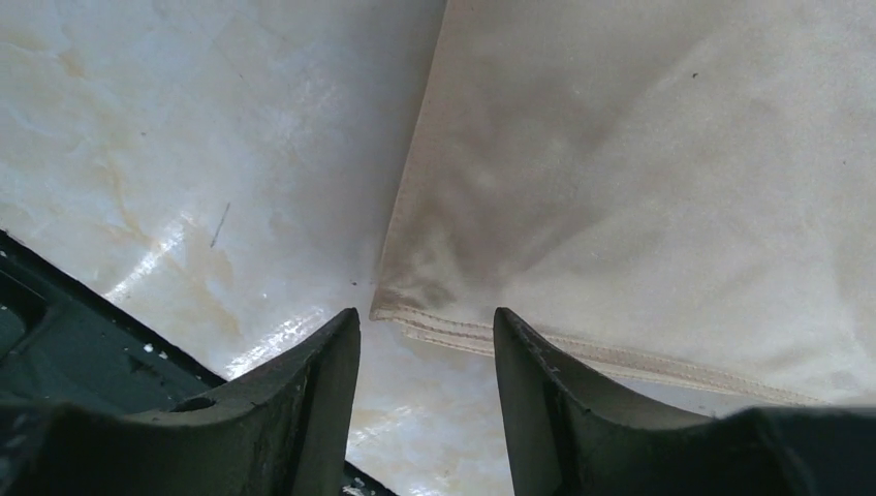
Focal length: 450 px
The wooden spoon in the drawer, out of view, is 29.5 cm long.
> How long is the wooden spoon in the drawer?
The wooden spoon is 29.5 cm long.
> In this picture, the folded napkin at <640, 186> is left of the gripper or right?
right
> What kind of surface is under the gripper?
A shiny, marble-patterned surface
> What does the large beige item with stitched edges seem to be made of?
Fabric
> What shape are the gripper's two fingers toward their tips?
Tapered, narrowing to the tips
